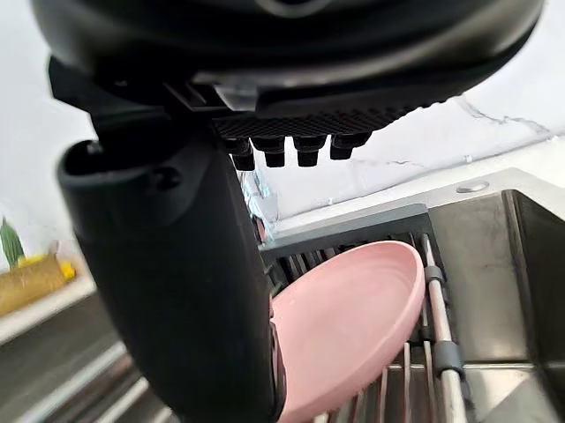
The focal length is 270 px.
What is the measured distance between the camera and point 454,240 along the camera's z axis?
275 millimetres

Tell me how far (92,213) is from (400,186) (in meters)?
0.441

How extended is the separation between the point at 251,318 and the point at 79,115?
2.599 ft

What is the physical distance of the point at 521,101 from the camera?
34.3 centimetres

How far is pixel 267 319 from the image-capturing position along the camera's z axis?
0.074 m

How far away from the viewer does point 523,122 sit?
348 millimetres

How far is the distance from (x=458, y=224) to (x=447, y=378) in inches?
8.10

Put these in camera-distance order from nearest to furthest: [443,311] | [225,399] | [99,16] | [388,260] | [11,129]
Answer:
[99,16] → [225,399] → [443,311] → [388,260] → [11,129]

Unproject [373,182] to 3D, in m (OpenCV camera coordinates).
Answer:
(0.144, -0.054, 0.443)

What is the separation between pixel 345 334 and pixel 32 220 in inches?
37.12

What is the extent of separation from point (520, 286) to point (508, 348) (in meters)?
0.084

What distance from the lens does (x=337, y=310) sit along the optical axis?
0.874ft

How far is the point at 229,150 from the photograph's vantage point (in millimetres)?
105

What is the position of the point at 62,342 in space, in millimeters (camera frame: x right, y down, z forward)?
(-430, 243, 500)

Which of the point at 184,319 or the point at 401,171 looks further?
the point at 401,171

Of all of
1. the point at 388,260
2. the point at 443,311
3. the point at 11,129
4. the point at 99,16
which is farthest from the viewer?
the point at 11,129

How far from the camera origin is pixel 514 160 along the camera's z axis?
36.2 centimetres

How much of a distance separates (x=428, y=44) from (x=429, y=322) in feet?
0.681

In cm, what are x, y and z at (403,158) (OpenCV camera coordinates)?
(18.1, -8.9, 41.5)

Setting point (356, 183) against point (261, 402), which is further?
point (356, 183)

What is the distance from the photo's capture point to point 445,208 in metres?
0.272

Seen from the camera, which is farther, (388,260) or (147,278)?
(388,260)

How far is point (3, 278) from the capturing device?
657 mm
